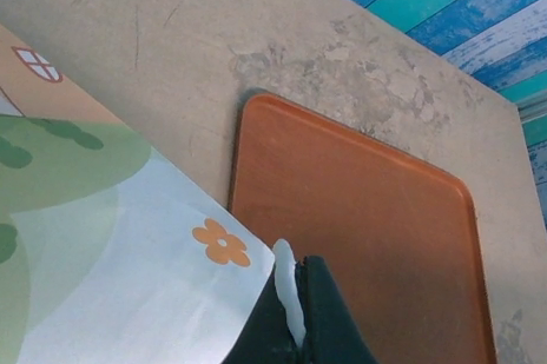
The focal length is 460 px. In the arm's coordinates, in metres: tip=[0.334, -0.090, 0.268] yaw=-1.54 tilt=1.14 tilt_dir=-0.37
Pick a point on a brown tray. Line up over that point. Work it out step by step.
Brown tray: at (371, 251)
Where the gripper would land: (20, 347)
Gap right in the picture ~ 0.306 m
Gap up in the picture ~ 0.103 m
Picture right, in the arm's axes = (cos(yaw), sin(yaw)) = (cos(-1.54), sin(-1.54)) = (0.031, -1.000)
Picture up, in the arm's axes = (-sin(yaw), cos(yaw)) = (1.000, 0.031)
Move = gap right * picture right + gap up * picture up = 0.306 * (0.031, -1.000) + 0.103 * (1.000, 0.031) = (0.112, -0.303) m
Goal = tip + move = (0.334, -0.090) + (0.112, -0.303) = (0.446, -0.393) m
Length of the move = sqrt(0.112**2 + (-0.303)**2) = 0.323 m
Lined up before the move (within 0.02 m)? 0.323 >= 0.02, so no
